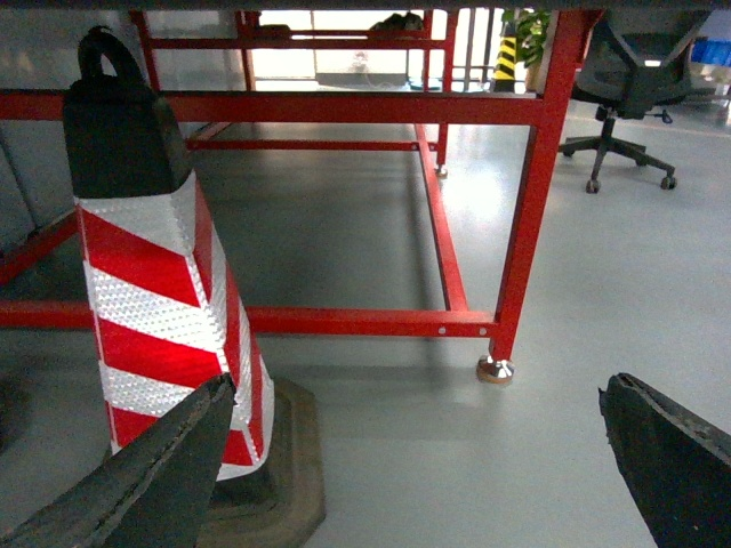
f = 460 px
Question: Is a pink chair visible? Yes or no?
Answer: No

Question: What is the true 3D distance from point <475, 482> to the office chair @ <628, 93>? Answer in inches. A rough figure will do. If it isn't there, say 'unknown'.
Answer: Approximately 68 inches

